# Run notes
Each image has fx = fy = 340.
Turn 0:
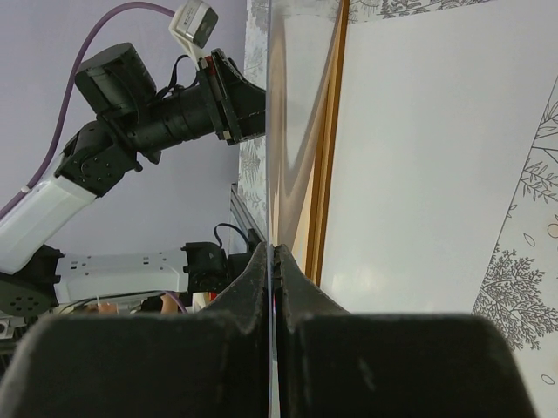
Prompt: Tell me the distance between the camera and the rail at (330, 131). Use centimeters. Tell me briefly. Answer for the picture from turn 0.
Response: The rail at (330, 131) is at a depth of 37.6 cm.

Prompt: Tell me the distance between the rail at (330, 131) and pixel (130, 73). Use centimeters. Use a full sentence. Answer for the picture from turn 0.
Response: The direct distance between the rail at (330, 131) and pixel (130, 73) works out to 21.9 cm.

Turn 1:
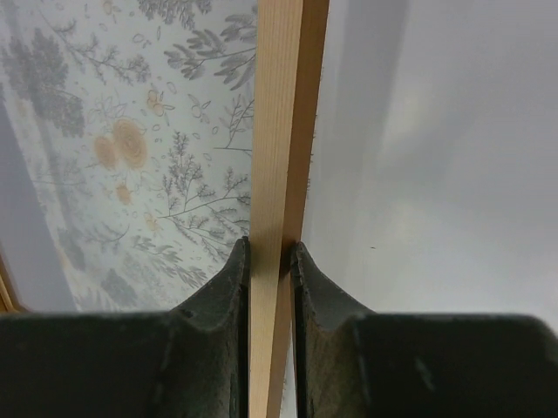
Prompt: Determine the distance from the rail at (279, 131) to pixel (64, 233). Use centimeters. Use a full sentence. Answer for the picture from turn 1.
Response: As the crow flies, the rail at (279, 131) to pixel (64, 233) is 40.9 cm.

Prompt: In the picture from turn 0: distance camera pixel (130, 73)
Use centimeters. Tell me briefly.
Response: The range from the camera to pixel (130, 73) is 34.9 cm.

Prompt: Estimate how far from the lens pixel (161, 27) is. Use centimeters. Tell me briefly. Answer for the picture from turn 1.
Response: From the lens, pixel (161, 27) is about 20.6 cm away.

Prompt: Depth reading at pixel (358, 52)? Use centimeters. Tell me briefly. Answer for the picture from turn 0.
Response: Pixel (358, 52) appears at a camera distance of 32.8 cm.

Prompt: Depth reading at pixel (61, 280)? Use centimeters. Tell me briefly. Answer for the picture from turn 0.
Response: Pixel (61, 280) appears at a camera distance of 49.3 cm.

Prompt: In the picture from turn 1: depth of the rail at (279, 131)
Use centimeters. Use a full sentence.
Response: Looking through the camera, the rail at (279, 131) is about 10.9 cm away.

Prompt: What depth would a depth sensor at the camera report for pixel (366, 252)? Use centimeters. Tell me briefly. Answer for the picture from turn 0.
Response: The photo places pixel (366, 252) at a depth of 33.5 cm.

